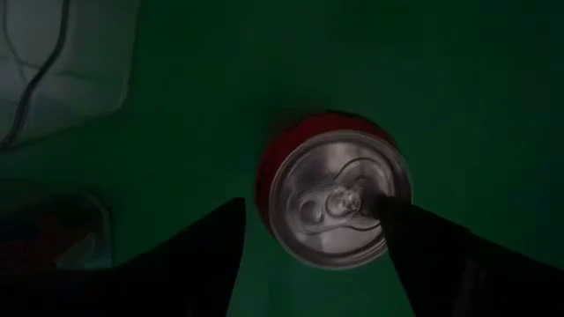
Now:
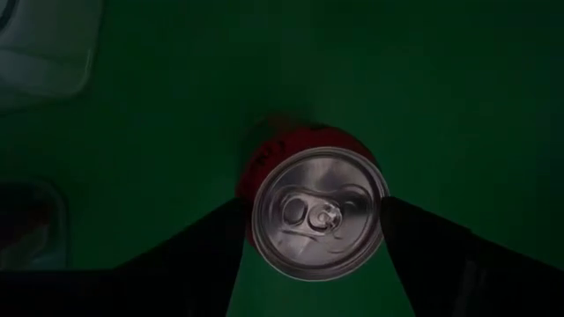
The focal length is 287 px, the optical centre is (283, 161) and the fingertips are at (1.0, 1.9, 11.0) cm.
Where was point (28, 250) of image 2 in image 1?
[79, 256]
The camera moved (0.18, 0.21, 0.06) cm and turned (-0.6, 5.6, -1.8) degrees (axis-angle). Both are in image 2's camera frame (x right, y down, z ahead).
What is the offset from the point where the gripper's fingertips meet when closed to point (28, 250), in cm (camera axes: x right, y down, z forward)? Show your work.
Same point in image 1: (79, 256)
Lens distortion: small
With the camera's turn undone = (79, 256) rotated by (0.6, -5.6, 1.8) degrees = (31, 253)
Disparity in x = 31 - 28 = 3 px, too small to triangulate
Depth by eye ~ 18.3 cm
Right of the camera ~ -16.5 cm
Down from the camera ~ 5.8 cm
From the fingertips = (right, down, depth) - fingertips = (-16.5, 5.8, 18.3) - (1.0, 1.9, 11.0) = (-17.5, 3.9, 7.3) cm
Between the fingers? no
